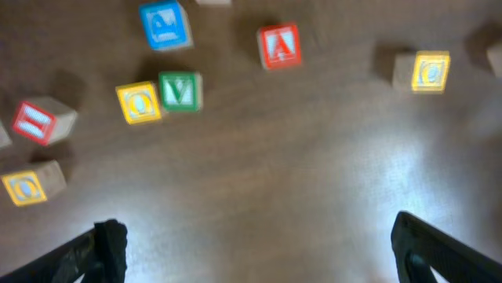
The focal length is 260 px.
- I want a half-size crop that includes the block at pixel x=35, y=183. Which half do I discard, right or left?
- right
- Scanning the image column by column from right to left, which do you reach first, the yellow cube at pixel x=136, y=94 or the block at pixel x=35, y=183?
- the yellow cube
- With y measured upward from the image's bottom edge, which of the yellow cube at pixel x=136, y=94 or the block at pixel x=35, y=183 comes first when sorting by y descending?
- the yellow cube
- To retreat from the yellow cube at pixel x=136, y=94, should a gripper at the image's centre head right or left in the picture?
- right
